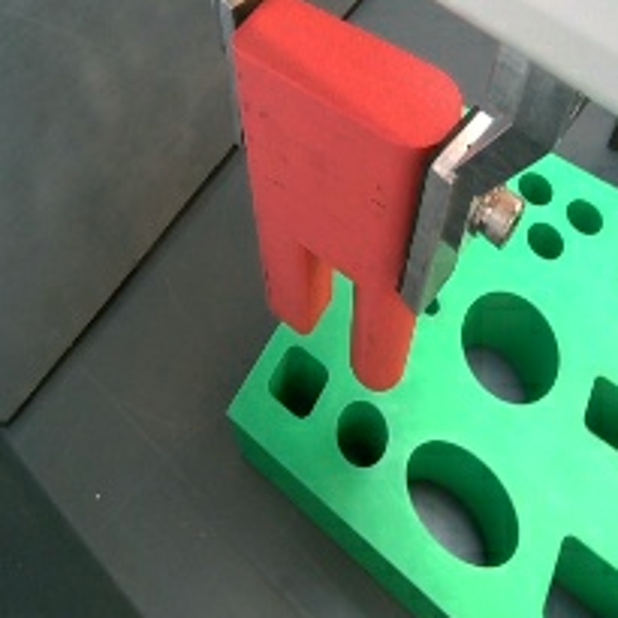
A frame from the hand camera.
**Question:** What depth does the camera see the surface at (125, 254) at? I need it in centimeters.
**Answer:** 34.0 cm.

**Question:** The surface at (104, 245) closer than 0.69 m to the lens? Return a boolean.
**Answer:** True

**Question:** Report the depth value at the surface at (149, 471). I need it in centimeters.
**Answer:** 29.3 cm.

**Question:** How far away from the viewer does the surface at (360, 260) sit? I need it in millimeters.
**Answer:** 144 mm.

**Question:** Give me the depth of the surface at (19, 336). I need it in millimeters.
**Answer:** 301 mm.

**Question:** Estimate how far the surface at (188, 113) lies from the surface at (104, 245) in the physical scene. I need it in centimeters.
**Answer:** 10.2 cm.

